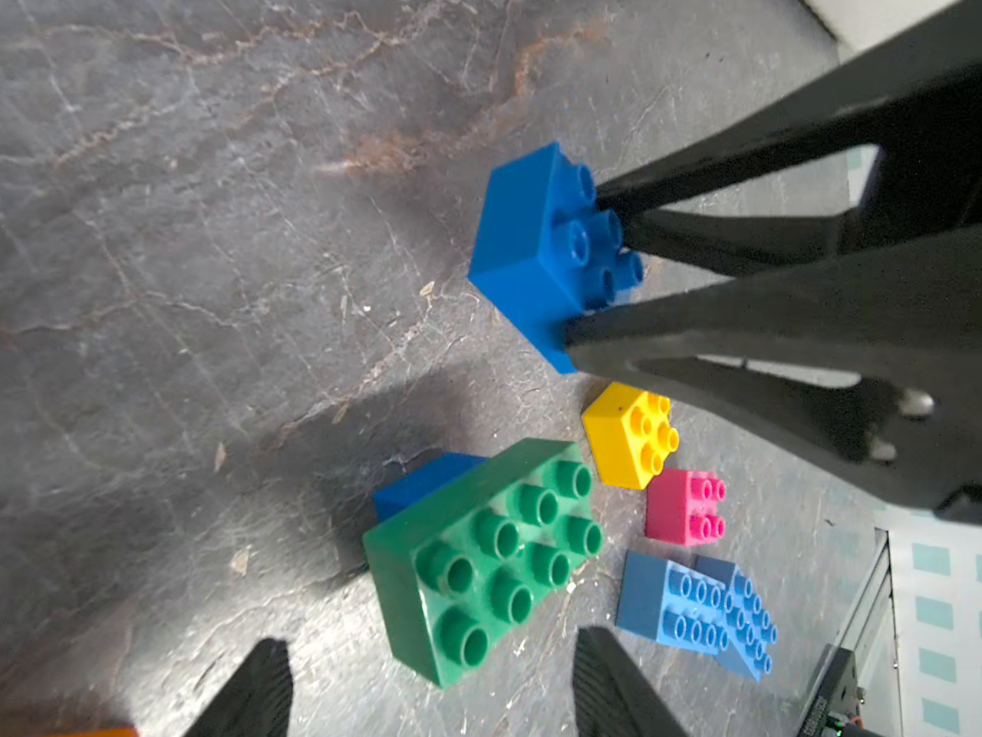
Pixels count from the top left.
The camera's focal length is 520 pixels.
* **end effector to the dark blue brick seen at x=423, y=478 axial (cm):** 5.8
